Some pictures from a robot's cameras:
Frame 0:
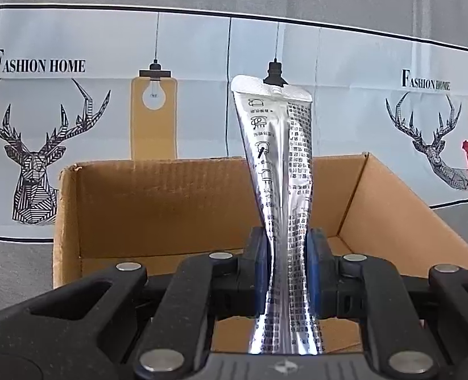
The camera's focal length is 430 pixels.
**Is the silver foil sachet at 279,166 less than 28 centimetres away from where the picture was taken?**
yes

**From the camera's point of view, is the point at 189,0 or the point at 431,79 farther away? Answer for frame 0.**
the point at 431,79

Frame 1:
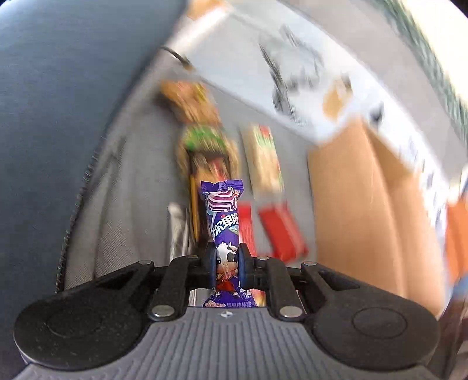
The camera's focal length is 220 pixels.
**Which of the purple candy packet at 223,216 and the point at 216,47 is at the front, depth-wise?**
the purple candy packet at 223,216

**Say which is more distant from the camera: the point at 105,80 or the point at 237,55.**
the point at 237,55

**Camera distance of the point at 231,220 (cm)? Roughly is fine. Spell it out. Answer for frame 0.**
thirty-nine centimetres

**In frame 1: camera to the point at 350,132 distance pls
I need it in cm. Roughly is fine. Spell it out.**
thirty centimetres

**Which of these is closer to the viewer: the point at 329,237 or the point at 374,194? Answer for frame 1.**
the point at 374,194

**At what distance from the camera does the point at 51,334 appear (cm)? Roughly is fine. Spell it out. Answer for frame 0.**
seven centimetres

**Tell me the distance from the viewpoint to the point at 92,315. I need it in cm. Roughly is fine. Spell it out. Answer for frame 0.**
eight centimetres

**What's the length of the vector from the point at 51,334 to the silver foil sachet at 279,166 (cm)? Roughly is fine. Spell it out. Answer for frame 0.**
ten centimetres

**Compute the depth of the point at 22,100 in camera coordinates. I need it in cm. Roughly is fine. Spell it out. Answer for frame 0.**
forty-eight centimetres

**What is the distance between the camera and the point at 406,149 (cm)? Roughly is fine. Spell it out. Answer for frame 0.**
sixty-six centimetres

